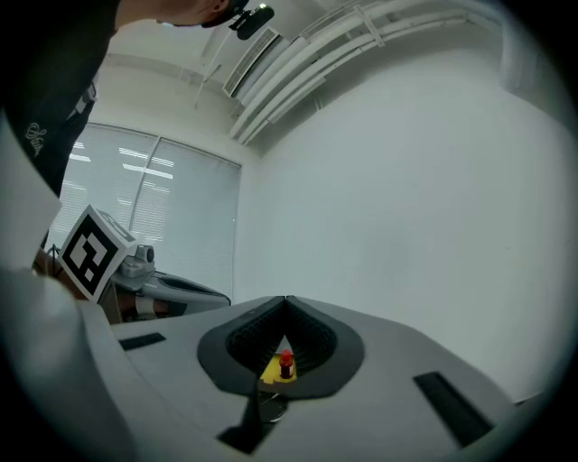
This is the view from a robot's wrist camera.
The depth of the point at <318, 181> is 42.1 inches.
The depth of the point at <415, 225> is 21.9 inches.
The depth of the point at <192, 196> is 48.6 inches.
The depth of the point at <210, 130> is 53.9 inches.
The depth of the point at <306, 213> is 43.8 inches.
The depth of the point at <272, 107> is 47.5 inches.
